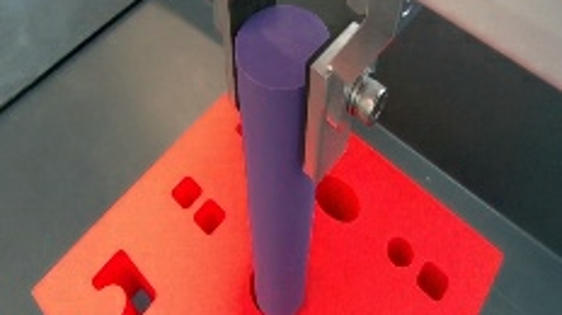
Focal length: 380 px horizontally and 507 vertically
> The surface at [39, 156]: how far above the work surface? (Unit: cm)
0.0 cm
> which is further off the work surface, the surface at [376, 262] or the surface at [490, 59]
the surface at [490, 59]
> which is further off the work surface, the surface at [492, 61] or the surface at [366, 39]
the surface at [366, 39]
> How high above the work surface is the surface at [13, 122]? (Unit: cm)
0.0 cm
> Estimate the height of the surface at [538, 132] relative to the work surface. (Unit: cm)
7.2 cm
